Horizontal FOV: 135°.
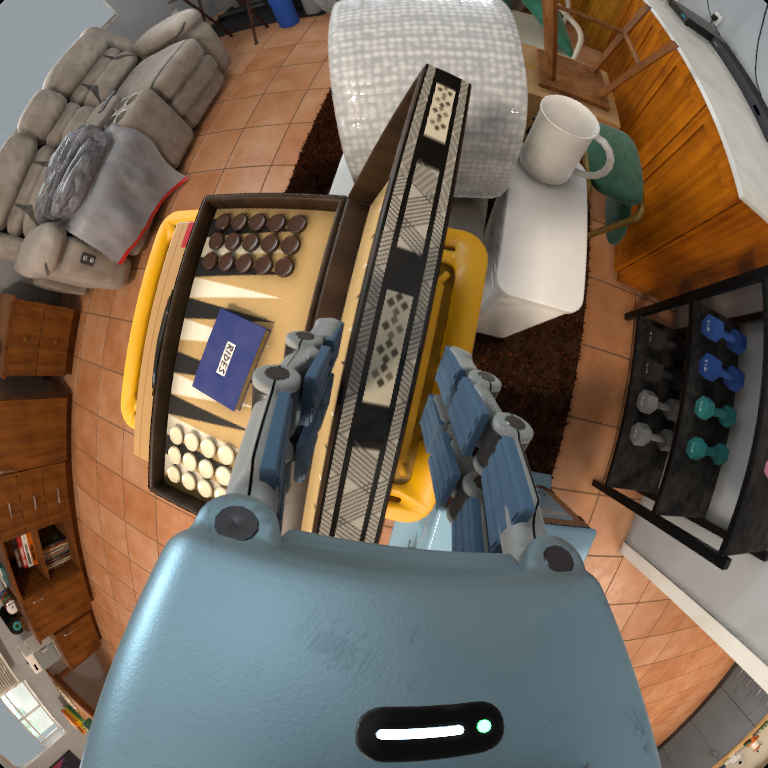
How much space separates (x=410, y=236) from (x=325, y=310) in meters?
0.252

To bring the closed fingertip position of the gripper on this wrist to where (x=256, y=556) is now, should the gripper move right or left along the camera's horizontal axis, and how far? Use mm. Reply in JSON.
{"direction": "left", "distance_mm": 19}

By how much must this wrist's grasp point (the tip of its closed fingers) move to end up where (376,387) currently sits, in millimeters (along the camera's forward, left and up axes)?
(19, 4, 3)

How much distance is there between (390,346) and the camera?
0.552 ft

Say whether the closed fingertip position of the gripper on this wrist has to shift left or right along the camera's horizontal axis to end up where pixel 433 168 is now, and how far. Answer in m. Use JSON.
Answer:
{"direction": "right", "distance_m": 0.030}

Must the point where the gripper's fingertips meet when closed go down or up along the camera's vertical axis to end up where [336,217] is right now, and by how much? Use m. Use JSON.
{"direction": "up", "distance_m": 0.234}

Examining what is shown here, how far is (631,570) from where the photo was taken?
1134 mm

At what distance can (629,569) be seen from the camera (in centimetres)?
113.5

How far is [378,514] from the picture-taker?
0.176 meters

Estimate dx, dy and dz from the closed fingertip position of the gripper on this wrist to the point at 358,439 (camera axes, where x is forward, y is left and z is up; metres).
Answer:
(0.019, 0.014, -0.024)

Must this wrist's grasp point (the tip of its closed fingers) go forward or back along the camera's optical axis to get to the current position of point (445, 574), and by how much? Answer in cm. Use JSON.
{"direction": "back", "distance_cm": 10.1}

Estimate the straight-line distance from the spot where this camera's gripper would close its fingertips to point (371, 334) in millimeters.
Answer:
35

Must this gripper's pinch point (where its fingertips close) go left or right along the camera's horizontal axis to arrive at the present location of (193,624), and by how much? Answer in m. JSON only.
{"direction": "left", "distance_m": 0.025}

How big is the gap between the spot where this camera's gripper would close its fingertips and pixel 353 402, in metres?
0.023

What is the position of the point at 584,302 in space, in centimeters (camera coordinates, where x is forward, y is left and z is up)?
(115.2, -83.6, 34.0)

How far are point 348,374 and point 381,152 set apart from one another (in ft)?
0.852

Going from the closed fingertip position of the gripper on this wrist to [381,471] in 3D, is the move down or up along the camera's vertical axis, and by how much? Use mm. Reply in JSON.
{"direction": "down", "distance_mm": 43}

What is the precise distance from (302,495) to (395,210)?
0.373 meters

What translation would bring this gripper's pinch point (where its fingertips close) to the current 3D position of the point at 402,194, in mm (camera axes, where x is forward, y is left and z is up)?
(13, -10, 111)

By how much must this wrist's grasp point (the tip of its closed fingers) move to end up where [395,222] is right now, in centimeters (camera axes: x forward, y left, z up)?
(1.3, -0.6, 9.3)
